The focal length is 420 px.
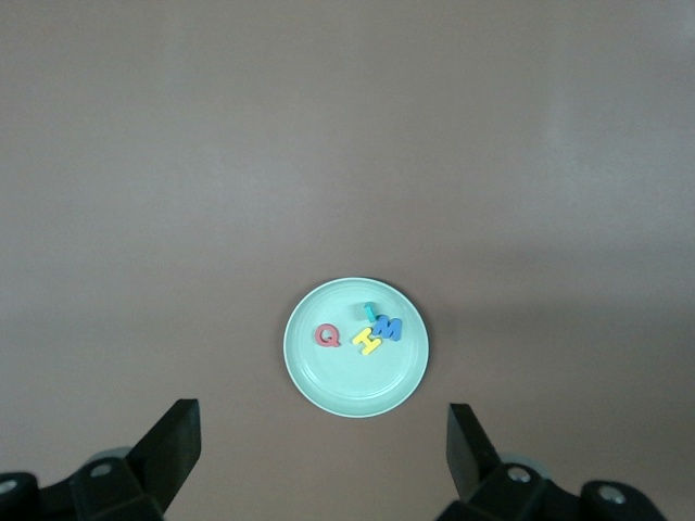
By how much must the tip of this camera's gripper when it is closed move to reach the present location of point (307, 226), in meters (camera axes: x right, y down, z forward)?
(-0.050, -0.117, 0.428)

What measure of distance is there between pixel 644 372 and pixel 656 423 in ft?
0.254

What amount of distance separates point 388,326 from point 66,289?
18.87 inches

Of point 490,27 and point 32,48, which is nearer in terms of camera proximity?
point 490,27

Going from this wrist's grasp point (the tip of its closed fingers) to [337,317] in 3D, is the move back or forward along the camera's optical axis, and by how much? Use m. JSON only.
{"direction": "forward", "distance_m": 0.435}

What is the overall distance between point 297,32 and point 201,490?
68.5 centimetres

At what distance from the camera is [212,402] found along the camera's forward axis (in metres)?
0.629

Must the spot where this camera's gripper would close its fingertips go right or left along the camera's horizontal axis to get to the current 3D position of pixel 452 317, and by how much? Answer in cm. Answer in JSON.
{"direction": "right", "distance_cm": 15.3}

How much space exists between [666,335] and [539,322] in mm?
175

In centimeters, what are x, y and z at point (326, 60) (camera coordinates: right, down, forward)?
(-3.3, -27.7, 56.6)

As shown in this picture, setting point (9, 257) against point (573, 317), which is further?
point (9, 257)

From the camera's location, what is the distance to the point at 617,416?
0.594 metres

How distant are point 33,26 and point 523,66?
2.215ft

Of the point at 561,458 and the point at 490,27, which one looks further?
the point at 561,458

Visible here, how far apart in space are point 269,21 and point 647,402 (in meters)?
0.745

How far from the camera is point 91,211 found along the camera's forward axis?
1.990ft

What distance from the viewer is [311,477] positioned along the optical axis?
0.631 meters

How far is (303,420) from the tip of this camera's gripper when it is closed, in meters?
0.492

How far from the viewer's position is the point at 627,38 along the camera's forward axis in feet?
1.779

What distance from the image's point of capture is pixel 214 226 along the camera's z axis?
600mm

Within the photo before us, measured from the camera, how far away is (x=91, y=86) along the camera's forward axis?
587 mm

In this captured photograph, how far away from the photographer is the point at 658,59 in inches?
21.37

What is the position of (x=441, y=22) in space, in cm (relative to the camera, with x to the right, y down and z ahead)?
(12.0, -32.2, 55.3)

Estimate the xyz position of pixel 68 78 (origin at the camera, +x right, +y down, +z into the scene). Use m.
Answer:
(-0.397, -0.263, 0.588)

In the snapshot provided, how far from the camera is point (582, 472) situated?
0.606 m
